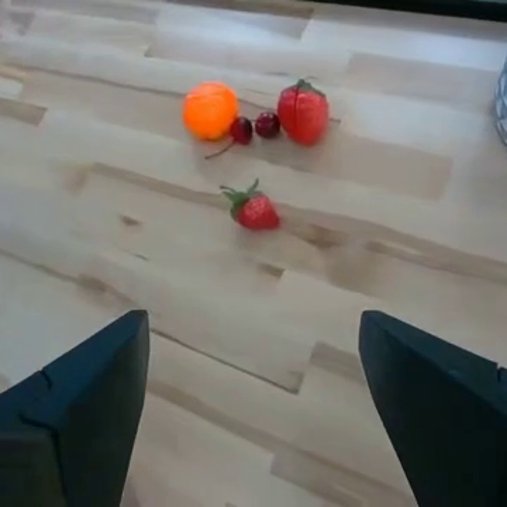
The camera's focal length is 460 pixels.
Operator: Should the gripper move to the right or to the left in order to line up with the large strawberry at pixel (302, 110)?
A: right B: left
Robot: A
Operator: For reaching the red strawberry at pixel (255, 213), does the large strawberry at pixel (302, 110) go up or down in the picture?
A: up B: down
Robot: B
